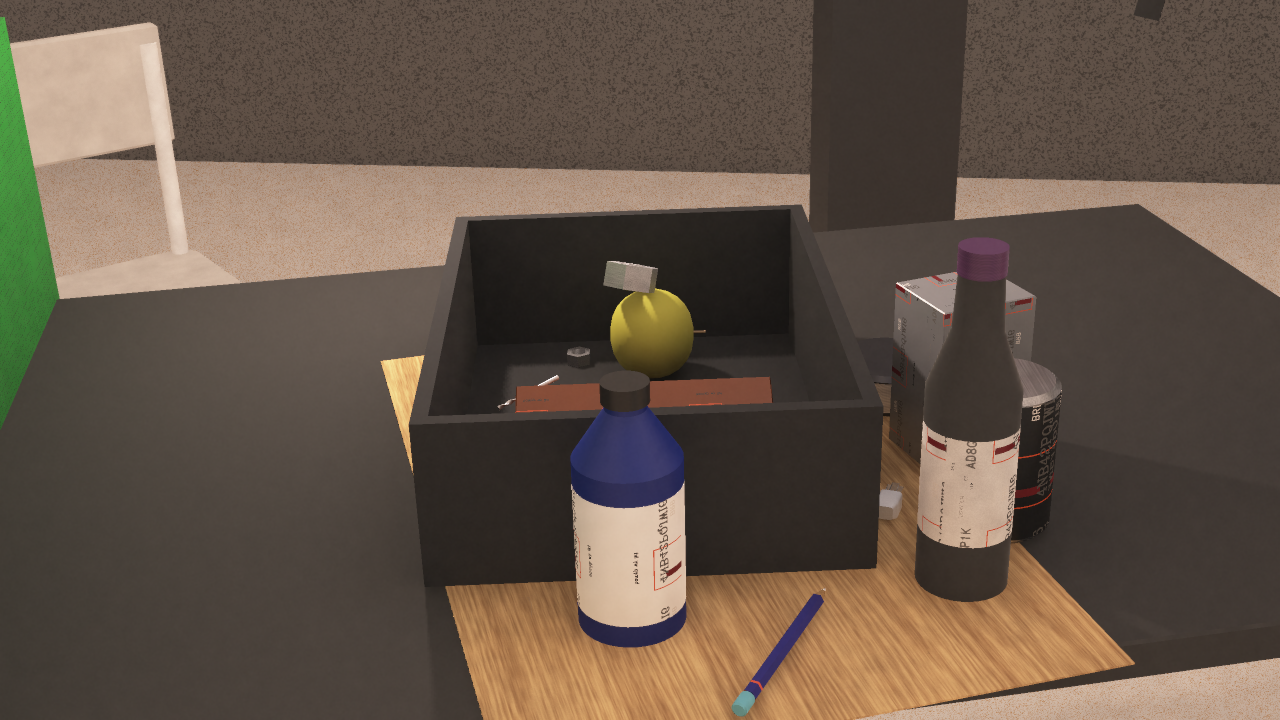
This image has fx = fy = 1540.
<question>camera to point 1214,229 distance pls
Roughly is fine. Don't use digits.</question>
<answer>Three hundred ninety-five centimetres.</answer>
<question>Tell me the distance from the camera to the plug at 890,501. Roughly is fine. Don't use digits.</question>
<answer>One hundred eight centimetres.</answer>
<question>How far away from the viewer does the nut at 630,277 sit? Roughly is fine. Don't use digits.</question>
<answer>One hundred twenty-four centimetres.</answer>
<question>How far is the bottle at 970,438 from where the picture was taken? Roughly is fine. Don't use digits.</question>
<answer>Ninety-four centimetres.</answer>
